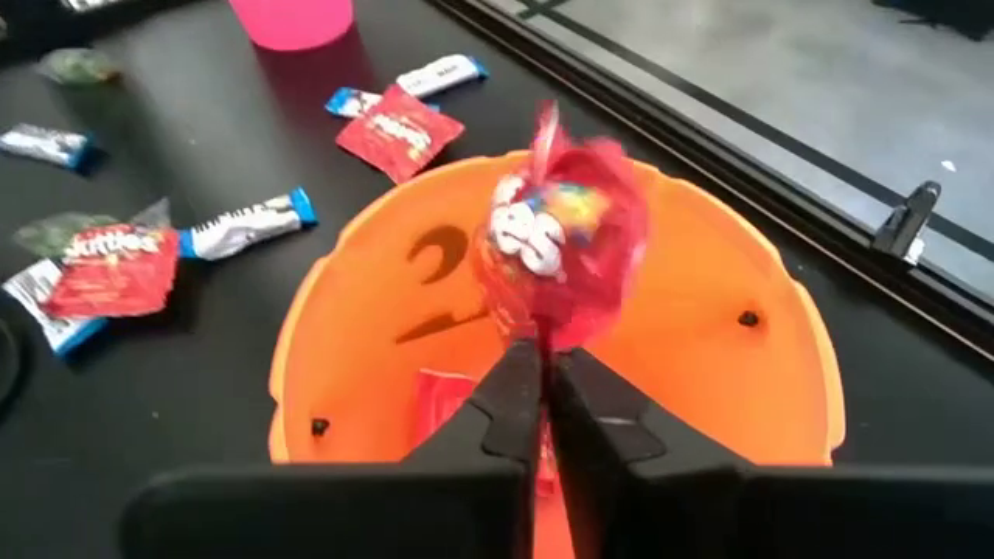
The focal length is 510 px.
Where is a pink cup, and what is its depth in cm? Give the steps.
Position in the image: (288, 24)
Endpoints: (243, 25), (350, 25)
Apparent span = 350 - 243 = 107 px
Physical span ≈ 10.4 cm
Depth = focal length × physical span / apparent span = 510 × 10.4 / 107 = 49.6 cm
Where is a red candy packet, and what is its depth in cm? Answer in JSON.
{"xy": [401, 132], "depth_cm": 41.1}
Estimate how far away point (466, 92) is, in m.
0.464
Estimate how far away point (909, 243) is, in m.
0.322
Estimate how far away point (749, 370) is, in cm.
19.0
